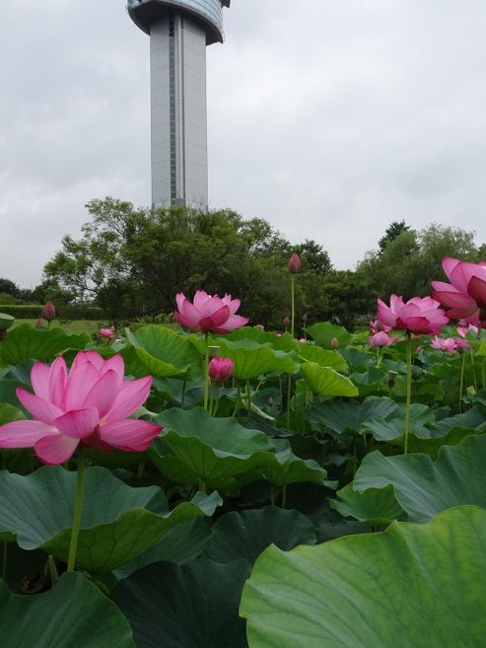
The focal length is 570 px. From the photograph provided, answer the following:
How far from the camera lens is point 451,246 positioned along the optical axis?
24.9 m

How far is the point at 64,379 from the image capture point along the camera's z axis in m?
0.65

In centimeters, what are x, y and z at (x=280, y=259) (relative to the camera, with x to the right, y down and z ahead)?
(109, -188, 1645)

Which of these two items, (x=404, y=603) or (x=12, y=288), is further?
(x=12, y=288)

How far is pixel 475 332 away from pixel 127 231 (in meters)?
13.5

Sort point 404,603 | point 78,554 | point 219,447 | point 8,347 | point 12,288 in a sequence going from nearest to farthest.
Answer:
point 404,603 → point 78,554 → point 219,447 → point 8,347 → point 12,288

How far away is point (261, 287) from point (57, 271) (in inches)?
202

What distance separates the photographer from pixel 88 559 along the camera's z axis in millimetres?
746

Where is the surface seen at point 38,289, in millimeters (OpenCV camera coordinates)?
(-5232, -893, 14557)

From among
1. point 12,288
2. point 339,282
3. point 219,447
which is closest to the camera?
point 219,447

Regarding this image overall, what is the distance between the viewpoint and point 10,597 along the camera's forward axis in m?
0.64

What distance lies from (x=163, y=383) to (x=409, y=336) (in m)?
0.75

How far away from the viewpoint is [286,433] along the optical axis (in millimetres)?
1606

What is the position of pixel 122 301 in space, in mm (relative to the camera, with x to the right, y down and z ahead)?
(-3015, -576, 14217)

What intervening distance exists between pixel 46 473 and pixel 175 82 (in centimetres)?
3710

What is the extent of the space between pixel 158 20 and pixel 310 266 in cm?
2053

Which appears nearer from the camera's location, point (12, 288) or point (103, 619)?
point (103, 619)

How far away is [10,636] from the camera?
611 mm

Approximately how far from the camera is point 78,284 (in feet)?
46.4

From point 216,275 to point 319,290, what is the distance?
17.8 ft

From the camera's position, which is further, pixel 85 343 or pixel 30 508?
pixel 85 343

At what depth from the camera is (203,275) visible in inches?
567

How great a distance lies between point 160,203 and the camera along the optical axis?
109 ft
